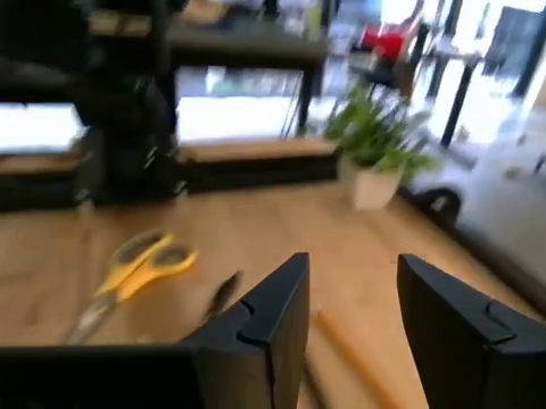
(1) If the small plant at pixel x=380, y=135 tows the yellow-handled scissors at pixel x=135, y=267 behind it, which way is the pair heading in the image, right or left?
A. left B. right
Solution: B
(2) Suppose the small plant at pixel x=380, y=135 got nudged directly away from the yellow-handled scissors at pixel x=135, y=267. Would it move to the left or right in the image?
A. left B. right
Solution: B
